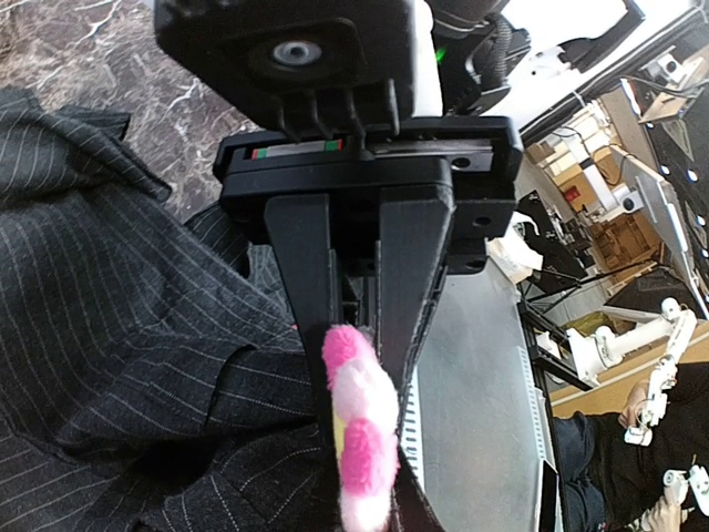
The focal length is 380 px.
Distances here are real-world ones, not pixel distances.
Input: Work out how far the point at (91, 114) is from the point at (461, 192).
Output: Roughly 310mm in a straight line.
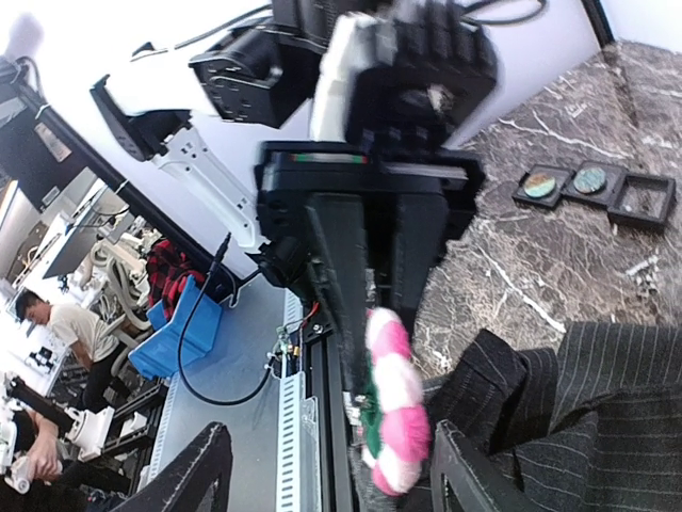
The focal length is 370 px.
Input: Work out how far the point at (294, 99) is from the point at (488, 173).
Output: Roughly 404mm in a straight line.
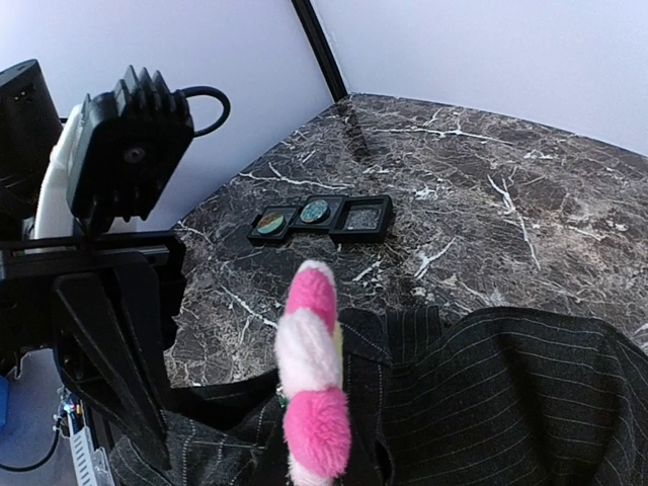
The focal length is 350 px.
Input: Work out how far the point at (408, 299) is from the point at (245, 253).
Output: Roughly 258mm in a straight line.
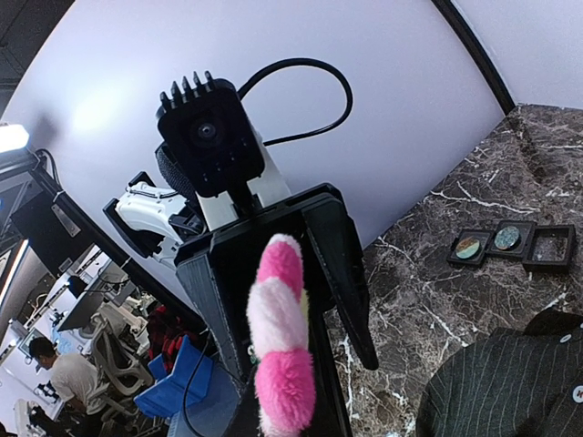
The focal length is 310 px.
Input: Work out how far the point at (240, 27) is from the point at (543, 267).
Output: Roughly 675mm in a straight line.
